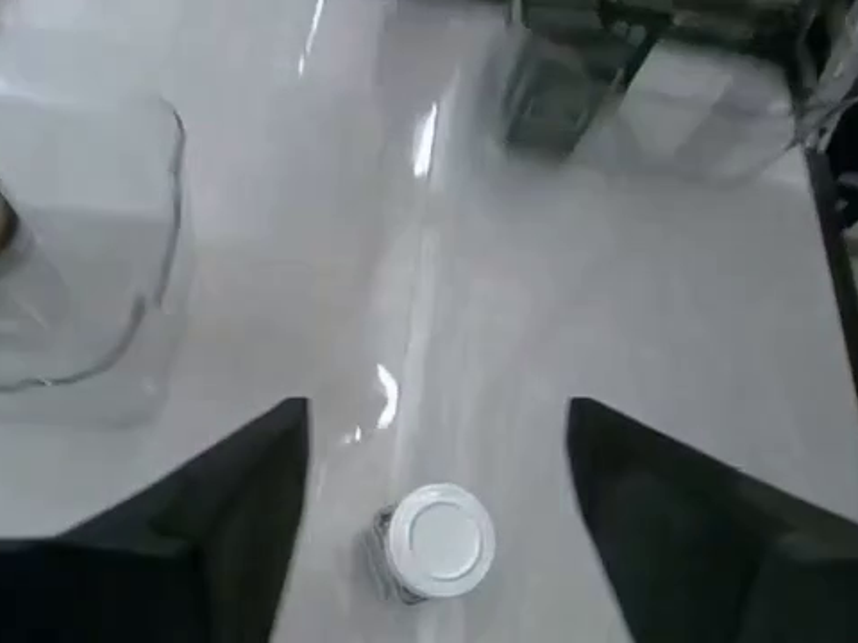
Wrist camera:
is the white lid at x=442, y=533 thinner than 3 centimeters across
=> No.
